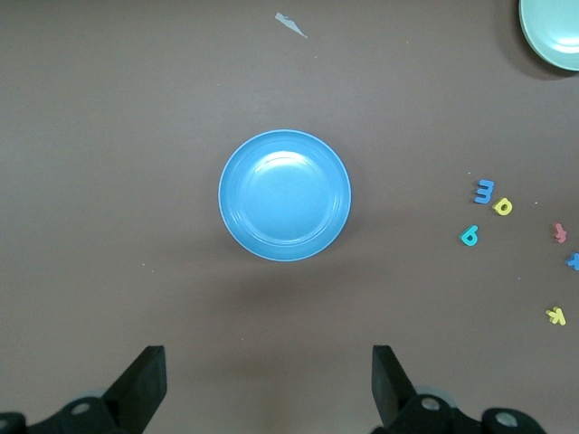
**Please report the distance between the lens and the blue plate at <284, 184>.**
54 centimetres, roughly.

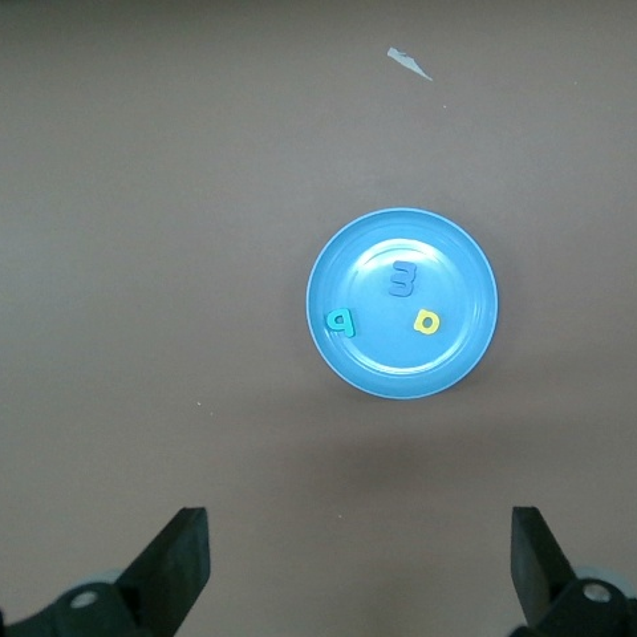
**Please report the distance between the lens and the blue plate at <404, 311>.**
55 centimetres, roughly.

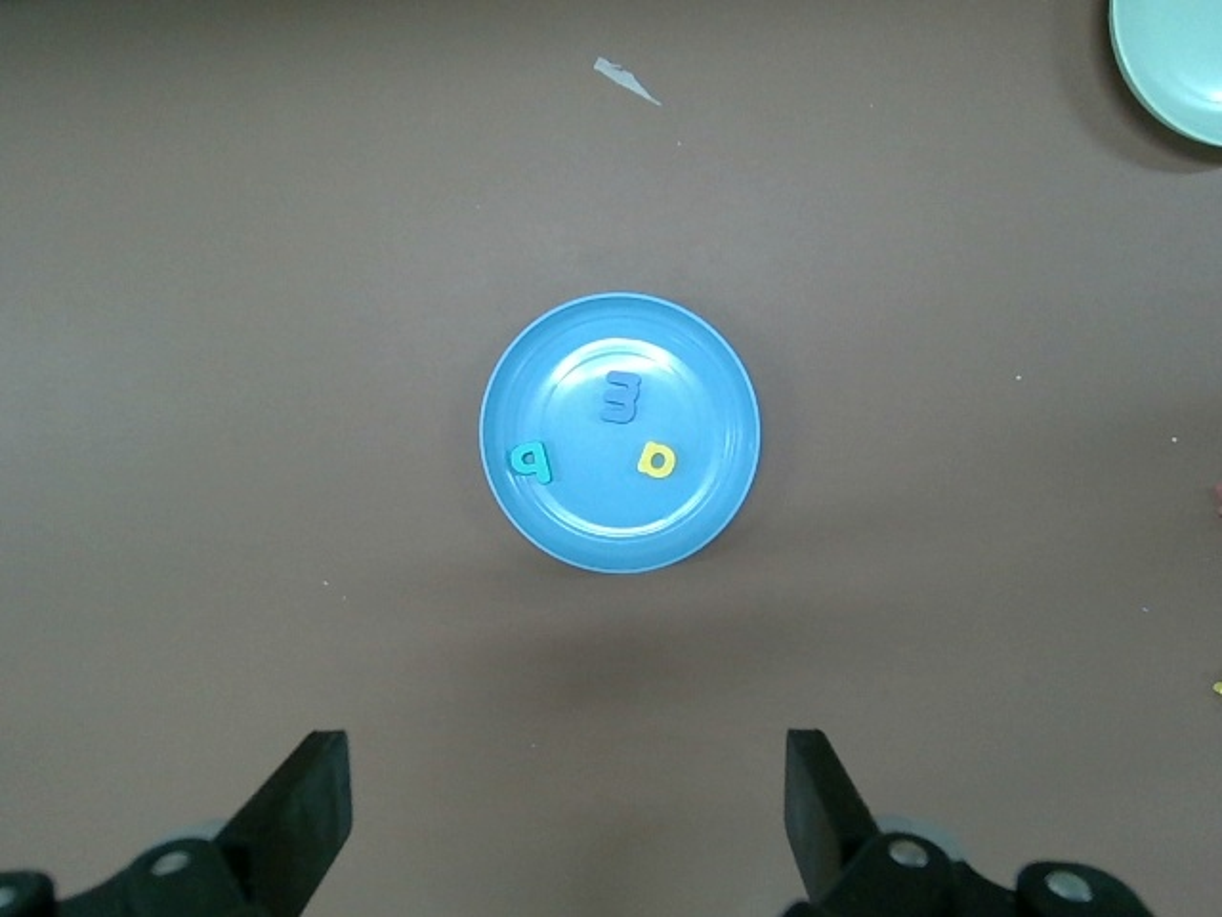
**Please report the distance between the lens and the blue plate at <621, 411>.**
54 centimetres, roughly.

